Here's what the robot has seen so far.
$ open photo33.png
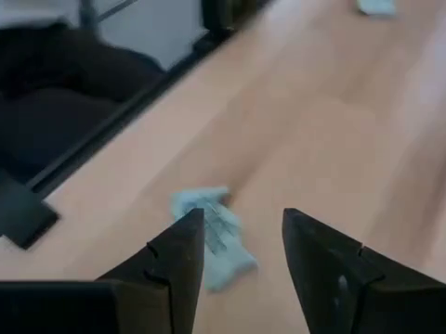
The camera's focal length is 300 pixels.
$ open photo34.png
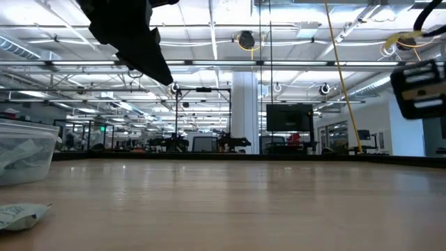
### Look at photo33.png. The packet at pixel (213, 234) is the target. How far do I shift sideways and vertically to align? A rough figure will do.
left: 10 mm, down: 29 mm

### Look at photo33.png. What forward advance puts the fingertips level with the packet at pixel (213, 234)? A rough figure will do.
35 mm

